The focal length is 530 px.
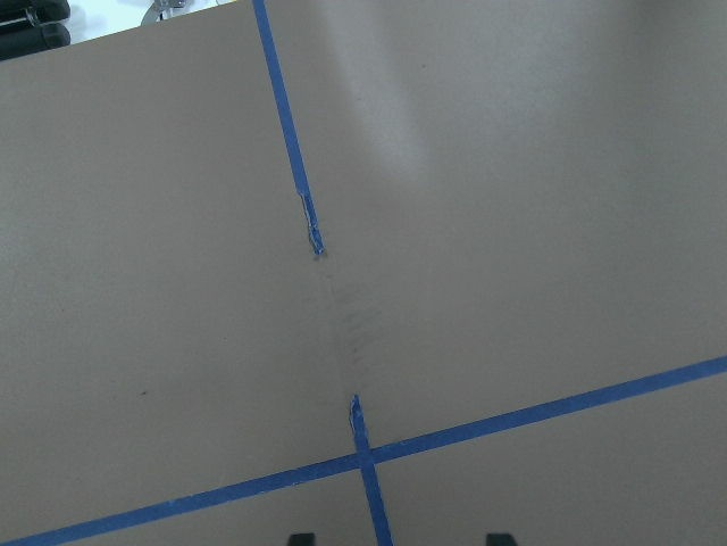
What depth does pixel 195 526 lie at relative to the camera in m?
0.354

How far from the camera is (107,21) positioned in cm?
59.8

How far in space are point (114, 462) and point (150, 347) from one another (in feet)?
0.270

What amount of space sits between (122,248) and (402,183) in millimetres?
226

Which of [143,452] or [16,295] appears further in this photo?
[16,295]

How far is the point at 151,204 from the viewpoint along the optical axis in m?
0.425

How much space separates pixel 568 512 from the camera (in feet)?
1.106

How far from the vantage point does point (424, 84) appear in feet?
1.429

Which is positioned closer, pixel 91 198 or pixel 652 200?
pixel 652 200

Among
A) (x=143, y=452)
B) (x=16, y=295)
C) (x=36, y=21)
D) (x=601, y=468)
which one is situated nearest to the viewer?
(x=601, y=468)

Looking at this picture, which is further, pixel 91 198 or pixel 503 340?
pixel 91 198

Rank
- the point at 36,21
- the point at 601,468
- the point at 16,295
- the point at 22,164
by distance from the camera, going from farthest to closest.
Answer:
the point at 36,21 > the point at 22,164 > the point at 16,295 > the point at 601,468

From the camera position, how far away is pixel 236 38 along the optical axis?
18.31 inches

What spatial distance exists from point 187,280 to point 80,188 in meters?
0.129

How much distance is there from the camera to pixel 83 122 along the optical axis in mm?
453

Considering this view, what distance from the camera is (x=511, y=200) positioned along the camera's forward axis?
40.0 centimetres

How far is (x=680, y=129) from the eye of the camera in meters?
0.405

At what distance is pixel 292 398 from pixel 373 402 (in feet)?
0.187

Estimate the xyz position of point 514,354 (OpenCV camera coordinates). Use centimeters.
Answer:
(10.4, 5.4, 36.8)

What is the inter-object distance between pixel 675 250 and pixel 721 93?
140mm

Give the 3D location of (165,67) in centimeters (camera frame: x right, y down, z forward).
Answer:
(-17.4, -18.2, 46.2)

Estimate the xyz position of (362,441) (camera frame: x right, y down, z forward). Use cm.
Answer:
(-0.1, 11.3, 36.0)

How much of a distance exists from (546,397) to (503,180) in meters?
0.164
